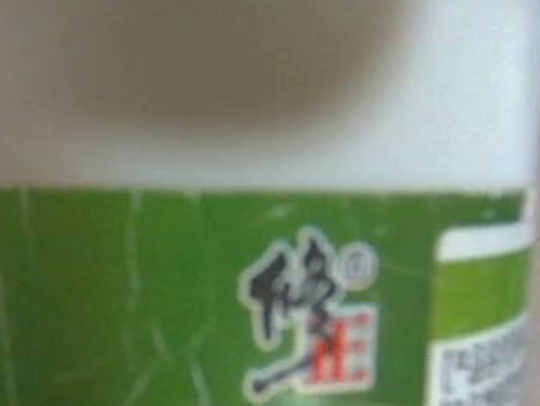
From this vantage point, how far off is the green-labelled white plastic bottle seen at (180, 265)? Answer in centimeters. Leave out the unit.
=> 4.5
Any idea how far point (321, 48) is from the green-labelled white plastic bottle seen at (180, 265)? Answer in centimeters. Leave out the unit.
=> 1.8
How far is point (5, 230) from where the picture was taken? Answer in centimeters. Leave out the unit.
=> 4.4
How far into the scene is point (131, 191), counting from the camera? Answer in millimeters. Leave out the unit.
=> 45
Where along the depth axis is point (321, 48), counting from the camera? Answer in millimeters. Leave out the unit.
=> 48
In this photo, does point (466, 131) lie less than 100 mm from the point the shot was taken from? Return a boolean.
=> True
